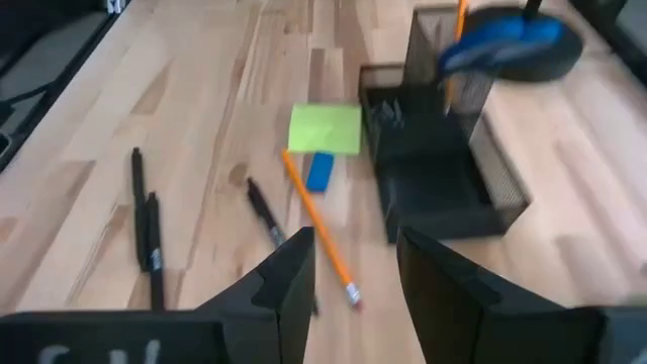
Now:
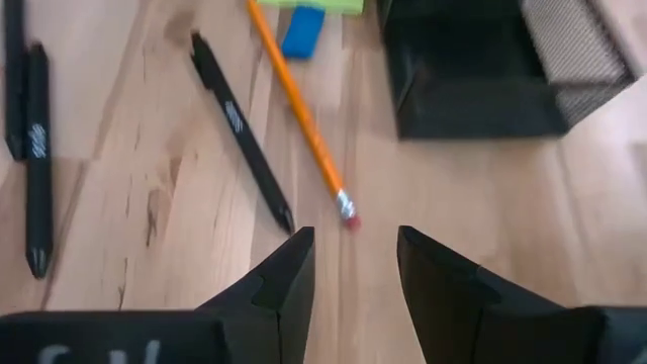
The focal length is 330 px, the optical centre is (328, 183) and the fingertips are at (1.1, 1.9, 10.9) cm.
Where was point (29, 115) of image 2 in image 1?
[150, 243]
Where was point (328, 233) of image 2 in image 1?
[342, 316]
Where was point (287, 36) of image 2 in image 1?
[309, 176]
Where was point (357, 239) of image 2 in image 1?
[362, 318]
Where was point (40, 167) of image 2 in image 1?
[157, 275]
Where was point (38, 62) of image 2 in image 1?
[154, 204]
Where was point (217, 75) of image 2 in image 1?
[265, 208]
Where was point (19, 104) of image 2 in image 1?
[144, 236]
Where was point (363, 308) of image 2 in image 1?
[368, 361]
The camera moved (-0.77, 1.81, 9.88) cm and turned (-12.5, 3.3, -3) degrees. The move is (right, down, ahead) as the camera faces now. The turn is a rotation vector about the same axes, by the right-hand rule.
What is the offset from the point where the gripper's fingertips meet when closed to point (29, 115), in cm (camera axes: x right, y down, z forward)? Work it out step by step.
In image 1: (150, 243)
Lens distortion: small
Without the rotation = (150, 243) rotated by (12.5, -3.3, 3) degrees = (126, 161)
Disparity in x = 126 - 29 = 97 px
Pixels from centre = 126 - 328 = -202 px
Depth = (focal length * move right - pixels from centre * move ahead) / disparity = (330 * (-0.77) - (-202) * 9.88) / 97 = (-254.1 - (-1995.76)) / 97 = 1741.66 / 97 = 18.0 cm
Right of the camera ≈ -16.5 cm
Down from the camera ≈ -3.8 cm
From the fingertips = (right, down, depth) - fingertips = (-16.5, -3.8, 18.0) - (1.1, 1.9, 10.9) = (-17.6, -5.7, 7.1) cm
Between the fingers? no
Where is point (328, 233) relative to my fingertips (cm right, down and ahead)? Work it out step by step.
In image 1: (342, 316)
Lens distortion: small, but there's too little parallax to triangulate reliably
Depth by eye ≈ 16.9 cm
Right of the camera = (x - centre x) * depth / focal length = (328 - 328) * 16.9 / 330 = 0.0 cm
Down from the camera = (y - centre y) * depth / focal length = (233 - 183) * 16.9 / 330 = 2.6 cm
From the fingertips = (right, down, depth) - fingertips = (0.0, 2.6, 16.9) - (1.1, 1.9, 10.9) = (-1.1, 0.7, 6.0) cm
Between the fingers? no
